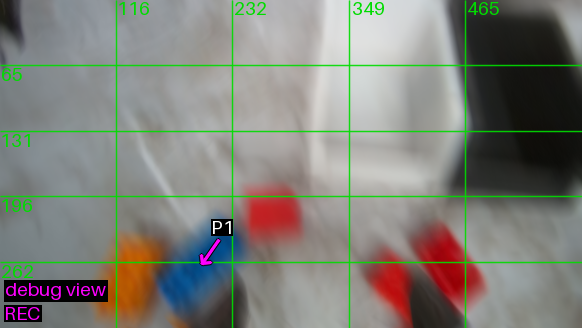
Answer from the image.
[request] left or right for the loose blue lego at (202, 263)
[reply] left
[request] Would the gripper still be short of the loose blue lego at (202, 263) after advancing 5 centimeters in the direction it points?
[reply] yes
